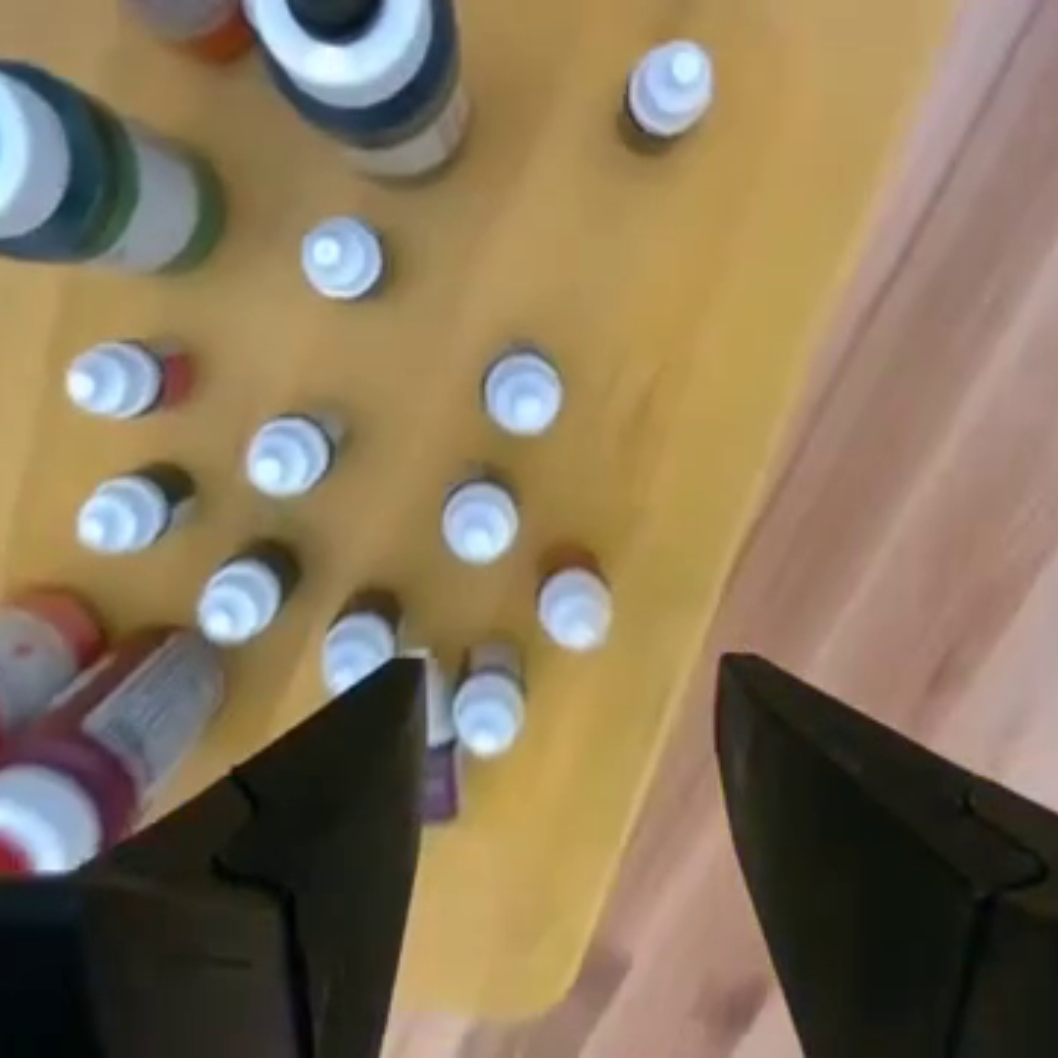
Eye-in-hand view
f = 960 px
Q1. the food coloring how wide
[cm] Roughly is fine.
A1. Approx. 2 centimeters

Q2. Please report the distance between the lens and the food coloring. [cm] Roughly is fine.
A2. Approx. 22 centimeters

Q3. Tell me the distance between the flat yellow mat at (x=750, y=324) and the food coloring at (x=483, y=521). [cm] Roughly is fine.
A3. Approx. 9 centimeters

